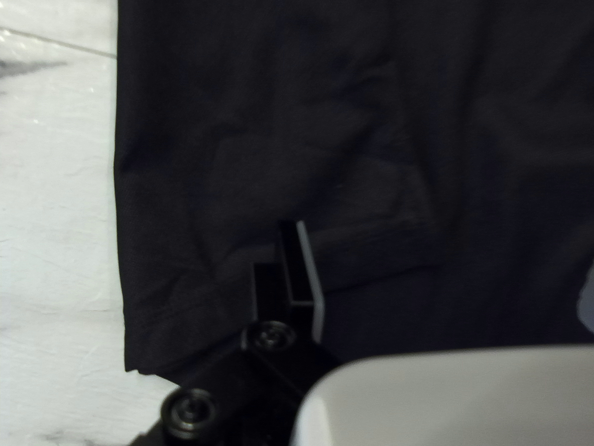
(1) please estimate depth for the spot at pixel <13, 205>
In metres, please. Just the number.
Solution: 0.210
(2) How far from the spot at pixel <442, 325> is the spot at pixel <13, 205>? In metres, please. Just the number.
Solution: 0.204
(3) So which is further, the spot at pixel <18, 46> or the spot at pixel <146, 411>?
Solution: spot at pixel <146, 411>
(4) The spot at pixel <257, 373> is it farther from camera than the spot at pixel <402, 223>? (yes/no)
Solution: No.
